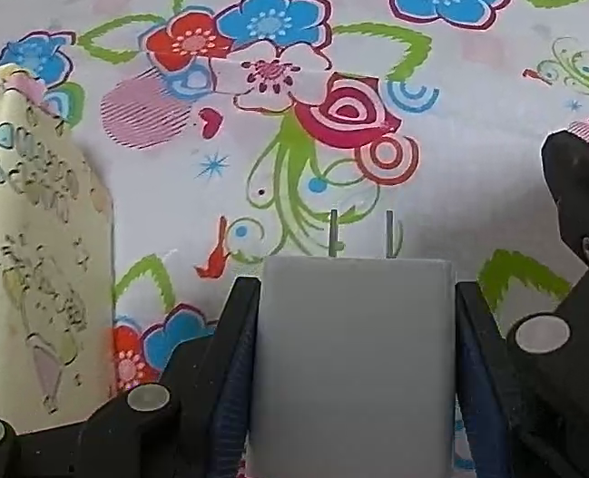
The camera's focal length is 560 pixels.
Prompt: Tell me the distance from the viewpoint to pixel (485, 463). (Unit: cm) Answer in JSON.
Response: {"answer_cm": 7.8}

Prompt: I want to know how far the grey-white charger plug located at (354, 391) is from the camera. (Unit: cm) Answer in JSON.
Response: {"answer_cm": 10.0}

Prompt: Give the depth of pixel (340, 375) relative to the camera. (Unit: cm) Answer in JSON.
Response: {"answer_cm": 10.2}

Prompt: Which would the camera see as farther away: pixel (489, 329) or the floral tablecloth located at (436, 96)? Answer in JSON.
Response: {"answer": "floral tablecloth located at (436, 96)"}

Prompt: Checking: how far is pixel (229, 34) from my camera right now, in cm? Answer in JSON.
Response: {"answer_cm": 32.7}

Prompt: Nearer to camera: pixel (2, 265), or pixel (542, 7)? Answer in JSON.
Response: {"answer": "pixel (2, 265)"}

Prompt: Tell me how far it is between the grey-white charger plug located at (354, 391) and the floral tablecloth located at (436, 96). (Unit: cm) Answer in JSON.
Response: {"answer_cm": 21.2}

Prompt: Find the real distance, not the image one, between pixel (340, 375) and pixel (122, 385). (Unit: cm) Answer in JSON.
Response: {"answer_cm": 15.0}

